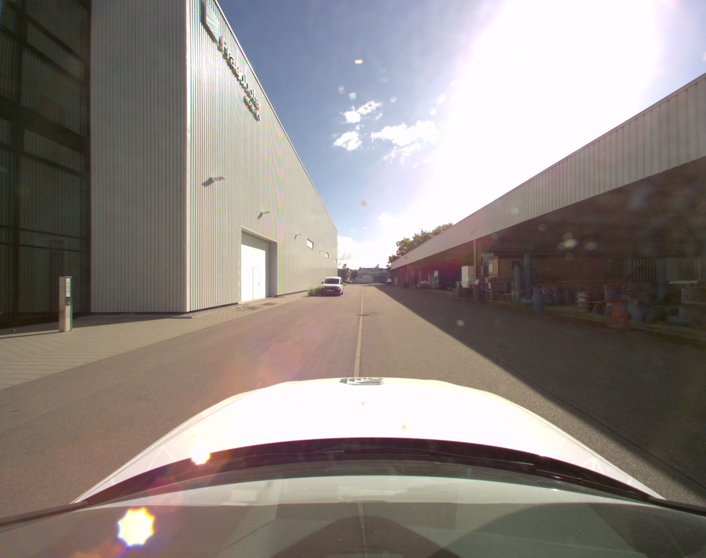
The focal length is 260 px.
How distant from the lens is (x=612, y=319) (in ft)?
23.3

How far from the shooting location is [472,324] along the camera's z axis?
27.0 feet

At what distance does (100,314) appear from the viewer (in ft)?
34.8

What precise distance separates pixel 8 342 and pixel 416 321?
10669 mm

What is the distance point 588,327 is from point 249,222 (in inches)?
643

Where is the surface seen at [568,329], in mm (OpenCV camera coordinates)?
(5655, 1391, 7112)

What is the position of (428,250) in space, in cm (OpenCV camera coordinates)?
(795, -297, 2959)

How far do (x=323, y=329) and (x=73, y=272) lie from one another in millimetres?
10347

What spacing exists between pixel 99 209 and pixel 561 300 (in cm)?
2046

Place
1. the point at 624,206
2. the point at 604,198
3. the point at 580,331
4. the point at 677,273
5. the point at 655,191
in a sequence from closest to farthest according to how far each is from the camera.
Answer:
the point at 580,331 → the point at 677,273 → the point at 655,191 → the point at 604,198 → the point at 624,206

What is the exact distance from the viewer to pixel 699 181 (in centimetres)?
1035

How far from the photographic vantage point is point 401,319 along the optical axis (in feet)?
32.1

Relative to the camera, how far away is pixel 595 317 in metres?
8.28

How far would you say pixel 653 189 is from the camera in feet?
38.3

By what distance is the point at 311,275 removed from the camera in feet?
116

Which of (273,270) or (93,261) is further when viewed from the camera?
(273,270)

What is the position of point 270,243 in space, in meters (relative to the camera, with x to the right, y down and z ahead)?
(-7.08, -2.72, 21.37)

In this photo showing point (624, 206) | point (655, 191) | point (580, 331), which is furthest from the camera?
point (624, 206)

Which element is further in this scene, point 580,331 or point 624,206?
point 624,206

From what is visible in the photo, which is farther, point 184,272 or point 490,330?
point 184,272

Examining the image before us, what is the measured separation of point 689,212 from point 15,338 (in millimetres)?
27790

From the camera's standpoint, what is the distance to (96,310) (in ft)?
34.3

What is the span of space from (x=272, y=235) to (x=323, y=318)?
11903 millimetres
